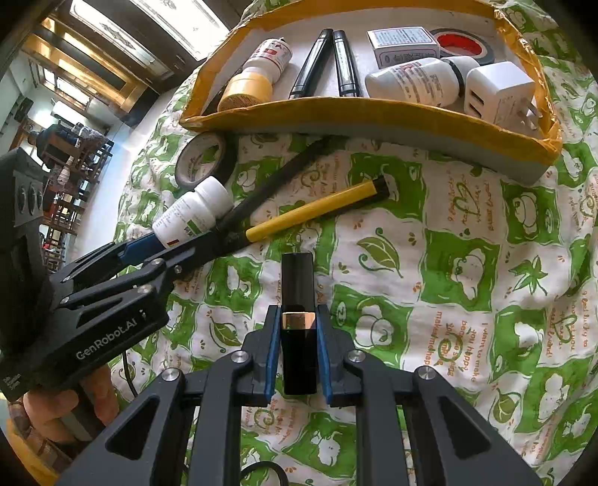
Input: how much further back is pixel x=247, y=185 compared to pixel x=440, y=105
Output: About 0.065 meters
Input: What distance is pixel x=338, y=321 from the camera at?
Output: About 0.110 meters
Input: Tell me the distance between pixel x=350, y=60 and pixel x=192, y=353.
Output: About 0.253 meters
